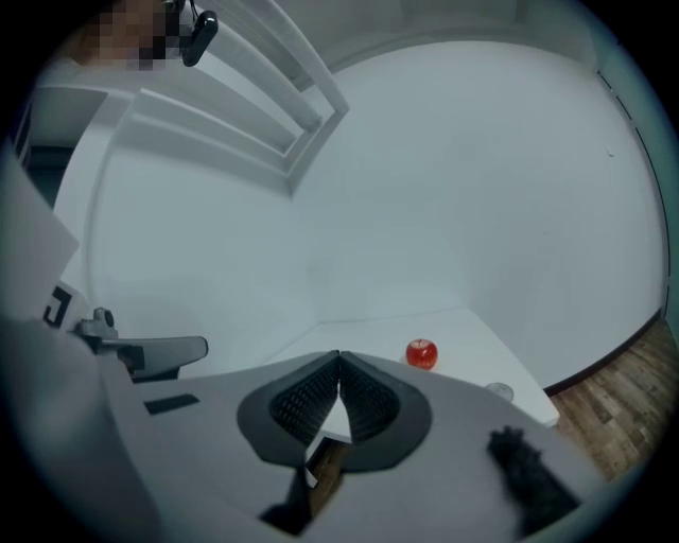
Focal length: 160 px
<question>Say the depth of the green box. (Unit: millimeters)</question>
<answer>Not in view</answer>
